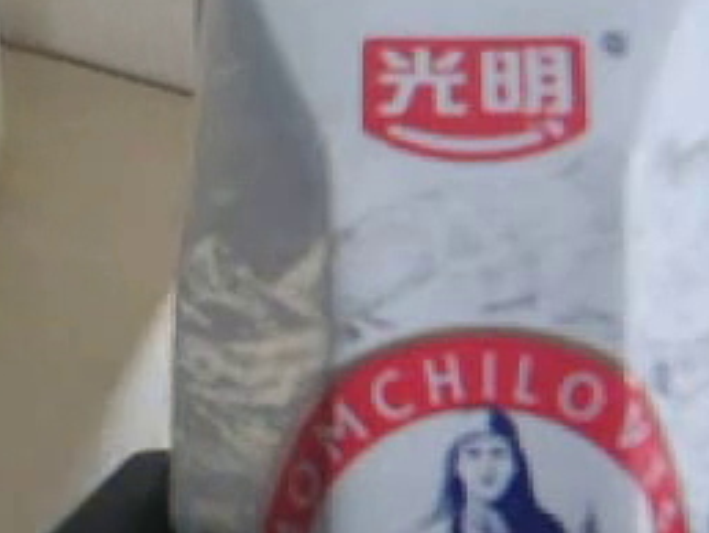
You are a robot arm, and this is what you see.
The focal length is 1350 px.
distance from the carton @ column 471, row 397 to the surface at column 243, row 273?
1.9 cm

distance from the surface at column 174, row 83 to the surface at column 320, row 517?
25.8 cm

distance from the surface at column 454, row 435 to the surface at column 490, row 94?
2.5 cm

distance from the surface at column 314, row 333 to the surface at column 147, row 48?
24.9 cm

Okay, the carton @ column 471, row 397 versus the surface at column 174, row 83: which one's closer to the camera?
The carton @ column 471, row 397

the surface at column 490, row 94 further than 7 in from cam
No

